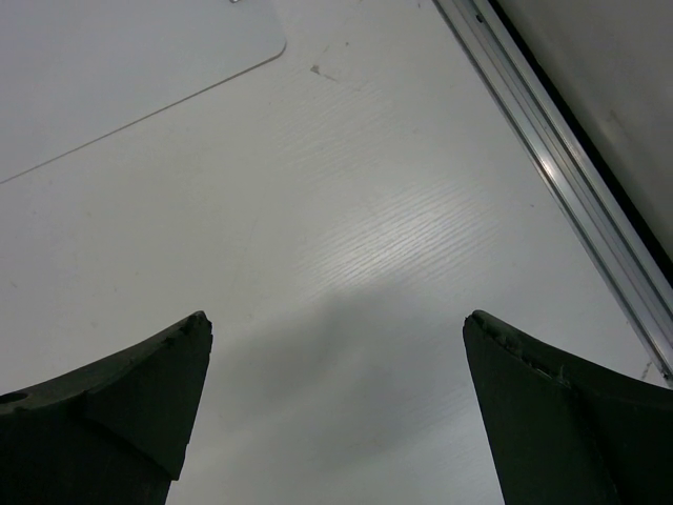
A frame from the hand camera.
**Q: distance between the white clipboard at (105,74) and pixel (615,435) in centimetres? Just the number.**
40.9

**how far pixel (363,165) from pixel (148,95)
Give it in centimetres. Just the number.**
18.7

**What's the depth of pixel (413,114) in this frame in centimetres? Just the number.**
31.1

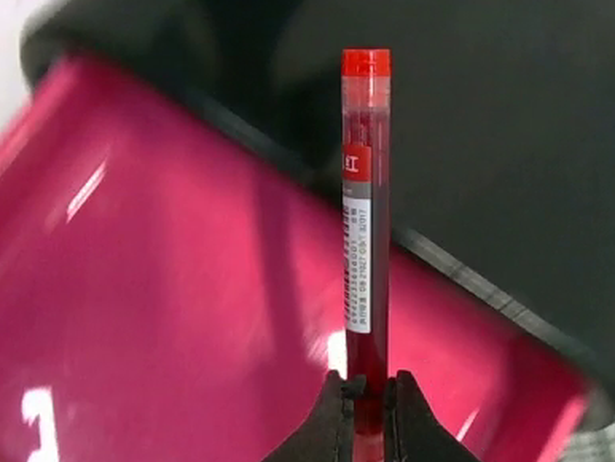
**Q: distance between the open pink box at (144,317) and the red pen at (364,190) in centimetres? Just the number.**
9.2

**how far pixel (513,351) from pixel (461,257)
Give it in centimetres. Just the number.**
5.0

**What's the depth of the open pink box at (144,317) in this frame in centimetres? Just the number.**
18.5

